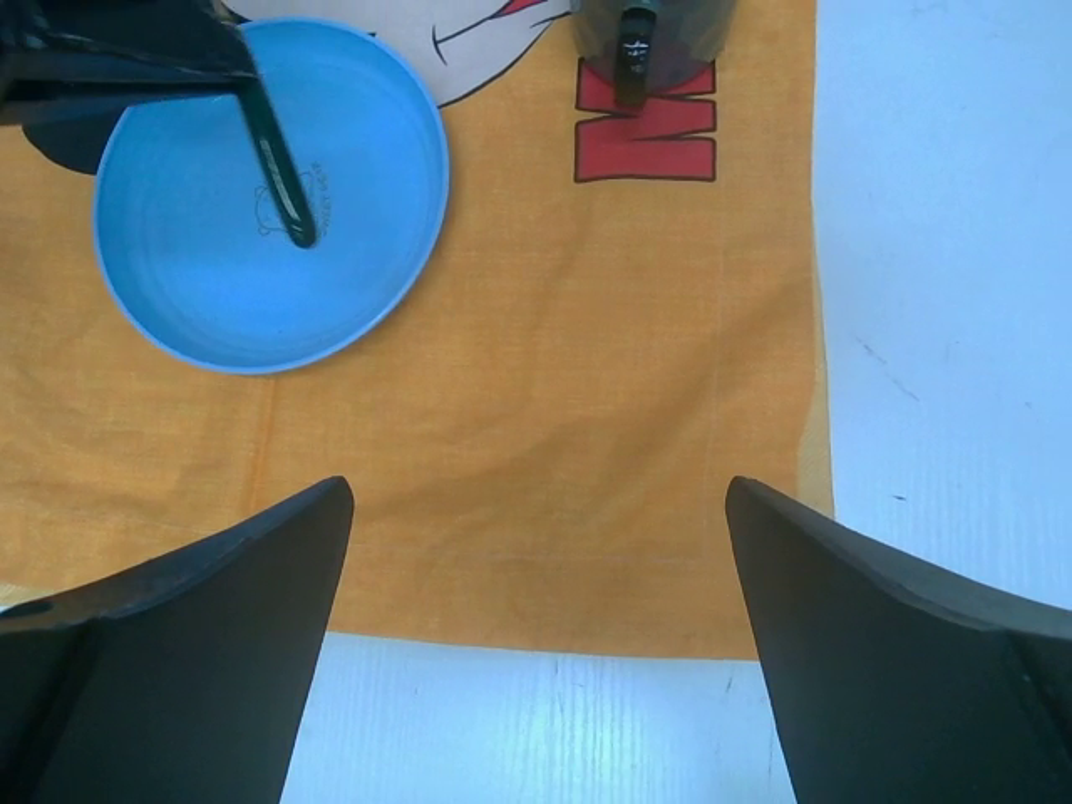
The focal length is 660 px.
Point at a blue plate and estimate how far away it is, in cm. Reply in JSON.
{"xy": [203, 267], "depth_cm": 36.4}
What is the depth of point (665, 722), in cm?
31.0
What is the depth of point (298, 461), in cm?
34.4
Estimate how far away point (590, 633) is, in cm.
31.7
